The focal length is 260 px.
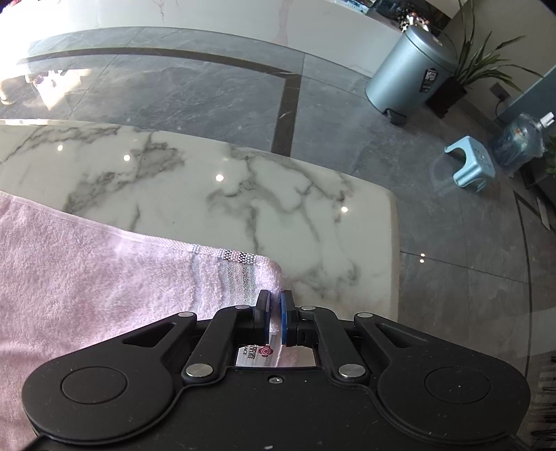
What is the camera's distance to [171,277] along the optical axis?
20.2 cm

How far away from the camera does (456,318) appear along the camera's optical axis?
0.75 meters

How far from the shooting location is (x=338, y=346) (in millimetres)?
67

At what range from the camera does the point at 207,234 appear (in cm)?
22.2

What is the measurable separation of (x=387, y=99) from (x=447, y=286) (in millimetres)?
763

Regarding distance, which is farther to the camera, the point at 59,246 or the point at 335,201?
the point at 335,201

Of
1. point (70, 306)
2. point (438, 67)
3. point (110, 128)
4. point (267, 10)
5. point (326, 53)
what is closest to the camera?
point (70, 306)

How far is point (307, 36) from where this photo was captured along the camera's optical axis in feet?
2.88

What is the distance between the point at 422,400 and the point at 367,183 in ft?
0.90

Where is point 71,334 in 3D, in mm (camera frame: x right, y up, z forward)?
(-180, -89, 161)

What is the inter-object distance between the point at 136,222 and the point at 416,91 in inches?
40.51

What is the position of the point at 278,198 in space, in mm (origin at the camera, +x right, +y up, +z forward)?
(1, 33, 250)

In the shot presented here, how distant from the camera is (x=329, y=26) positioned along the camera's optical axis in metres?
0.81

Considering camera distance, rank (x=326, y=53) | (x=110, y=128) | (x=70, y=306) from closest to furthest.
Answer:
(x=70, y=306) < (x=110, y=128) < (x=326, y=53)

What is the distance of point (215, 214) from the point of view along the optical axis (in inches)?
9.01

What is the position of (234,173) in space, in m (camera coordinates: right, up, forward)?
(-0.042, 0.058, 0.246)

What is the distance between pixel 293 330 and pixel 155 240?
16.1cm

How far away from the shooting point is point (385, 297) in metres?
0.25

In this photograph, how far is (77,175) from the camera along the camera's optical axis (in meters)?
0.20

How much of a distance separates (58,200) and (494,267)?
1.43 m

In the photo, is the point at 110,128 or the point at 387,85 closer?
the point at 110,128

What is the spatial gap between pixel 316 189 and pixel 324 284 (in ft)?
0.32

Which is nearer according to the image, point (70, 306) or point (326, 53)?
point (70, 306)
